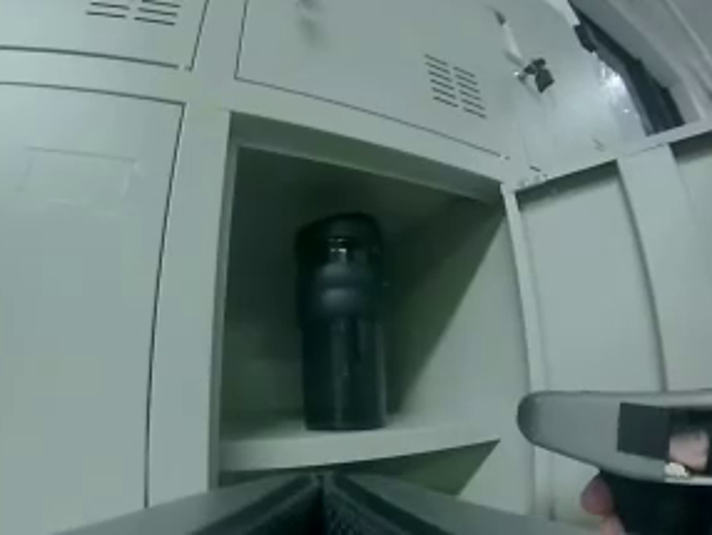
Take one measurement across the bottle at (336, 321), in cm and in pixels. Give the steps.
Actual span: about 7.3 cm
Edges: (300, 322), (382, 320)
Apparent span = sqrt((382 - 300)^2 + (322 - 320)^2) = 82 px
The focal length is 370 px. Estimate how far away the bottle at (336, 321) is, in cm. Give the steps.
Depth = focal length * actual span / apparent span = 370 * 7.3 / 82 = 32.9 cm
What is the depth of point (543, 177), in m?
0.300
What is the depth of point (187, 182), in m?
0.215
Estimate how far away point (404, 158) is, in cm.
29.3
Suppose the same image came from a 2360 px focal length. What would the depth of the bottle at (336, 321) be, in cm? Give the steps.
Depth = focal length * actual span / apparent span = 2360 * 7.3 / 82 = 210.1 cm
